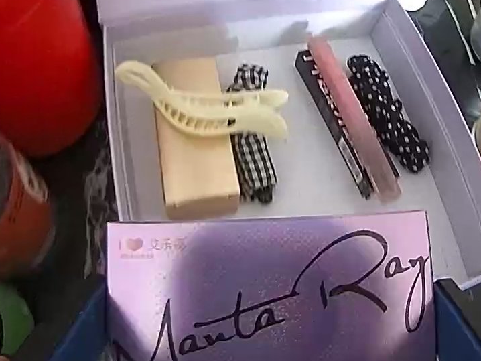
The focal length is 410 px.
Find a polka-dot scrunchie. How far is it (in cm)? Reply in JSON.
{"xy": [396, 132], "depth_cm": 28.5}
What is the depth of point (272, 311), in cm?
10.0
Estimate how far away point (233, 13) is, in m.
0.277
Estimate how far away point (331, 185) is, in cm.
28.3
